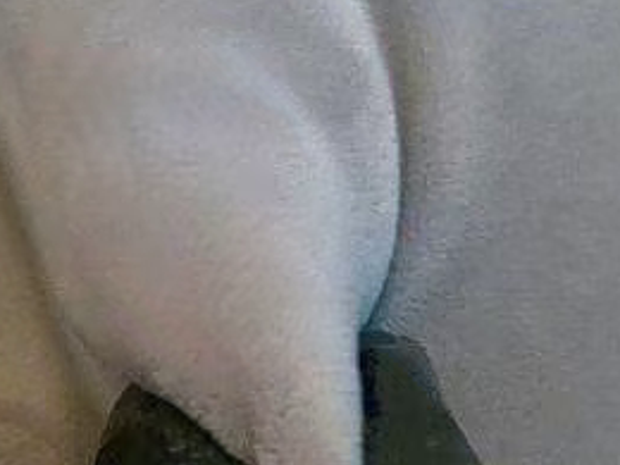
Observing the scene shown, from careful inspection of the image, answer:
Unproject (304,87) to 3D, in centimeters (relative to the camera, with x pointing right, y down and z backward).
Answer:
(-0.1, -1.4, -9.4)

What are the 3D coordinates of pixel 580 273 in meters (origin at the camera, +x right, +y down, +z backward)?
(0.027, 0.004, -0.100)

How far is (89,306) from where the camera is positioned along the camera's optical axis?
0.285ft

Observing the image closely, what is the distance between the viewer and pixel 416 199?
101mm

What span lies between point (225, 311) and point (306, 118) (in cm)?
2.5

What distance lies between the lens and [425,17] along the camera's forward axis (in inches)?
4.20

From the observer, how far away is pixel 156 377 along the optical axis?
3.03 inches

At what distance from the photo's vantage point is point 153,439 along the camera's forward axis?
0.233 feet

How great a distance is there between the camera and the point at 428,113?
103 mm

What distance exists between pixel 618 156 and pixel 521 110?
0.036 ft

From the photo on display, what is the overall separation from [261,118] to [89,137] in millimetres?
18

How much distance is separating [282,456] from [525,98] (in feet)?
0.179

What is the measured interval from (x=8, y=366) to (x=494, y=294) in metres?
0.052

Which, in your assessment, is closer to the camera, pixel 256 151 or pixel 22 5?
pixel 256 151

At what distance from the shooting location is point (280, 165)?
8.7 centimetres

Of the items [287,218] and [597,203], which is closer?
[287,218]

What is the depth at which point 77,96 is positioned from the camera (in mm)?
102

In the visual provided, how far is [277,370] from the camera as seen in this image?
70mm

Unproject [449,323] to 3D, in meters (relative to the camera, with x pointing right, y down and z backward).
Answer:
(0.014, 0.009, -0.100)

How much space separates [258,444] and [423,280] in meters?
0.036
